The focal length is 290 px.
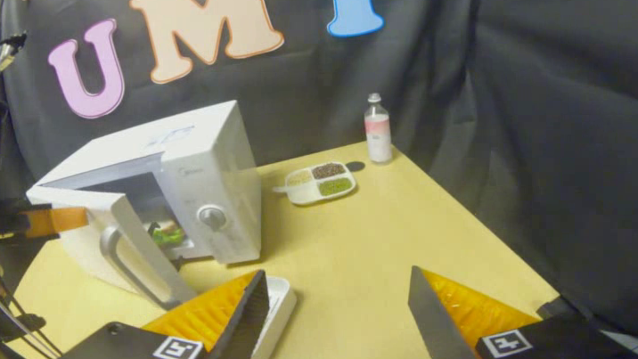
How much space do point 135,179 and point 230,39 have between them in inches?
18.29

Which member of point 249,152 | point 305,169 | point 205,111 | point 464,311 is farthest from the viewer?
point 305,169

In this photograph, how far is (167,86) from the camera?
655 millimetres

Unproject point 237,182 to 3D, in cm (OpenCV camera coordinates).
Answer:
(-13.5, 0.6, 46.1)

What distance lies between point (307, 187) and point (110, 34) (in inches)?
28.79

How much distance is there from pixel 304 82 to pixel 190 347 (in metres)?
0.756

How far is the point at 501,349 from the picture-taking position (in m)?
0.059

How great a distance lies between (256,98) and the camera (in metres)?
0.731

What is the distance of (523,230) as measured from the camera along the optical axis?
0.811m

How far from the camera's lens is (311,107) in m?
0.779

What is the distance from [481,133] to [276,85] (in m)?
0.701

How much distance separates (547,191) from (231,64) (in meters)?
1.018

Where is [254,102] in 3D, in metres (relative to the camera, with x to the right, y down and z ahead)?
(-0.176, -0.231, 0.735)

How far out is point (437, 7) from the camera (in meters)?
0.660

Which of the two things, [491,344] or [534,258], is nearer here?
[491,344]

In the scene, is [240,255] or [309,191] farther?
[309,191]

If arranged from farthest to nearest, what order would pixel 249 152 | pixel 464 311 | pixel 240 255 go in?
pixel 249 152 > pixel 240 255 > pixel 464 311

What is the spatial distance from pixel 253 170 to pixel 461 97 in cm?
72.5

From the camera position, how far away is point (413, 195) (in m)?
0.571

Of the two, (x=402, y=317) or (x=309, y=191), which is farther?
(x=309, y=191)

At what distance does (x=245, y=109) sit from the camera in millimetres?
740

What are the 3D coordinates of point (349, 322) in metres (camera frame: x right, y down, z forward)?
(0.039, 0.220, 0.342)

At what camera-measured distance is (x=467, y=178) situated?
3.121ft
